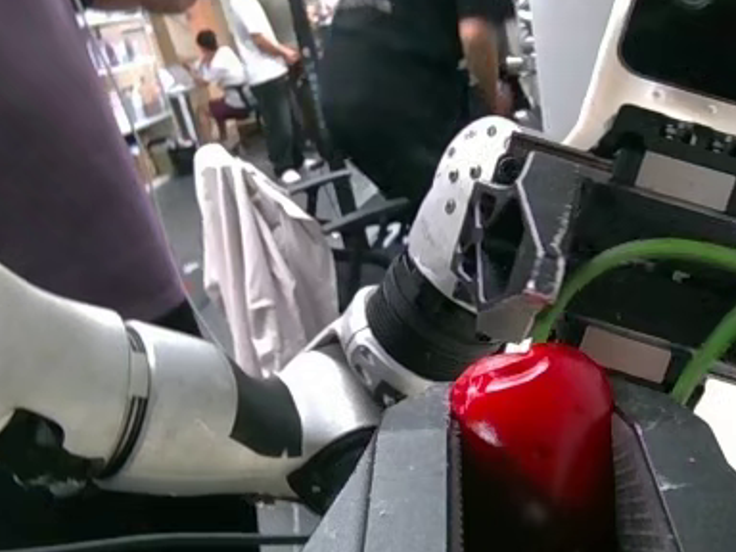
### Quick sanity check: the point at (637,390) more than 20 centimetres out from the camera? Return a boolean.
False

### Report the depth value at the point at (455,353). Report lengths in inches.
12.3 inches.

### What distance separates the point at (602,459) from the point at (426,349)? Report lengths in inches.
9.1 inches.

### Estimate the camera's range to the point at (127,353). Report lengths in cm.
29.2 centimetres.

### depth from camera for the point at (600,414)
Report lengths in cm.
8.2 centimetres.

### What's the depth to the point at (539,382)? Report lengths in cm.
8.3 centimetres.

